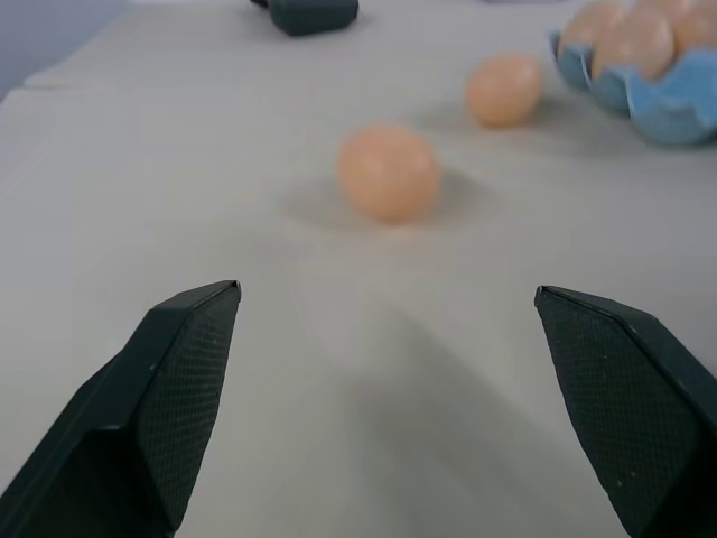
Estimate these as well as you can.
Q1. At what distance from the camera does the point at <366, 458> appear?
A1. Roughly 0.114 m.

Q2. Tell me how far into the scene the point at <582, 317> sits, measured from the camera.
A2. 0.084 m from the camera.

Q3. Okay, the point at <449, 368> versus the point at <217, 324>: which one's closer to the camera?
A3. Should be the point at <217, 324>.

